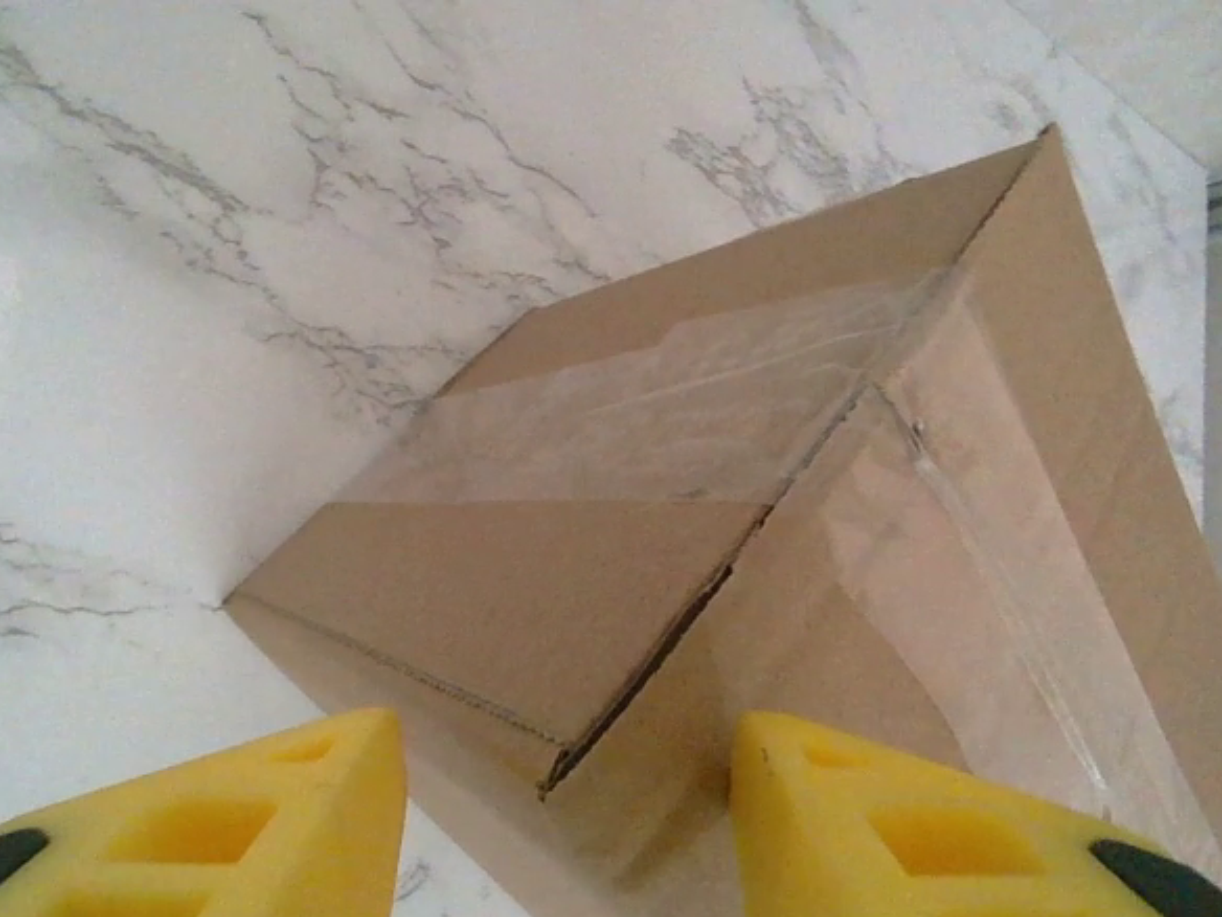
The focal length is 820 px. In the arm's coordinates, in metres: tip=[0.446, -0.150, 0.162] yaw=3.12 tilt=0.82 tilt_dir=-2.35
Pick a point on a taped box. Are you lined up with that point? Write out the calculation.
Taped box: pixel (833, 470)
Spot straight below the gripper: (566, 754)
Offset right in the image ≈ 0.029 m
Offset up in the image ≈ 0.034 m
Image right, in the arm's axes = (cos(yaw), sin(yaw)) = (cos(3.12), sin(3.12)) = (-1.000, 0.022)
Image up, in the arm's axes = (-sin(yaw), cos(yaw)) = (-0.022, -1.000)
Move = offset right × image right + offset up × image up = 0.029 × (-1.000, 0.022) + 0.034 × (-0.022, -1.000) = (-0.030, -0.033) m
Goal = tip + move = (0.446, -0.150) + (-0.030, -0.033) = (0.416, -0.183) m
Length of the move = √((-0.030)² + (-0.033)²) = 0.045 m
Lined up (within 0.02 m)? 0.045 ≥ 0.02, so no
